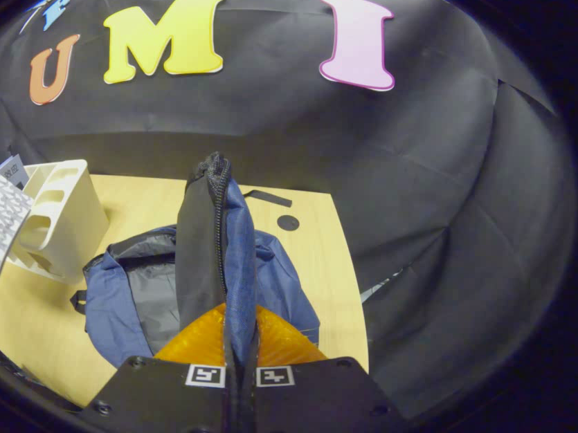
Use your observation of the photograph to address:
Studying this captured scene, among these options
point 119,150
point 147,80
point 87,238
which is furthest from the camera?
point 119,150

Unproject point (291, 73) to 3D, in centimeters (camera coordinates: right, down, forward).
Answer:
(2.8, -36.1, 42.1)

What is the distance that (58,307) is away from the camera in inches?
9.62

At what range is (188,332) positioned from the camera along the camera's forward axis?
90 mm

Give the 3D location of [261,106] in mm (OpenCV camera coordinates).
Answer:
(-51, -294, 478)

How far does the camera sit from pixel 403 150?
54.9cm

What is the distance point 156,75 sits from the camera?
0.398 meters

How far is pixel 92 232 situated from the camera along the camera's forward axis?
0.366 metres

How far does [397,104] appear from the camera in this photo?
18.14 inches

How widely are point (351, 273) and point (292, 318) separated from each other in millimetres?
219

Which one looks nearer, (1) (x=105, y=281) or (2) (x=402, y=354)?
(1) (x=105, y=281)

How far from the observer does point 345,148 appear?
566mm

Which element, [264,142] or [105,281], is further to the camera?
[264,142]

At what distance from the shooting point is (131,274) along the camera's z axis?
336mm

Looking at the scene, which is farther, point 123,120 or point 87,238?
point 123,120

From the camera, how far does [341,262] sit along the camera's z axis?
1.659 feet

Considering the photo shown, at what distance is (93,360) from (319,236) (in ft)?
1.916

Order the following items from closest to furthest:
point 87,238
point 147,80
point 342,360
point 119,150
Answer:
1. point 342,360
2. point 87,238
3. point 147,80
4. point 119,150

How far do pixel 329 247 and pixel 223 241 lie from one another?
439mm

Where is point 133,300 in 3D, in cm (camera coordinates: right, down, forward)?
(-26.2, 16.7, 30.2)

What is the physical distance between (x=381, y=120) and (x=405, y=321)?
70.6 centimetres

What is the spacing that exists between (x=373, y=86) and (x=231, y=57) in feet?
1.073

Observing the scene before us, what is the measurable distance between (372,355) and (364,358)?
0.470 m
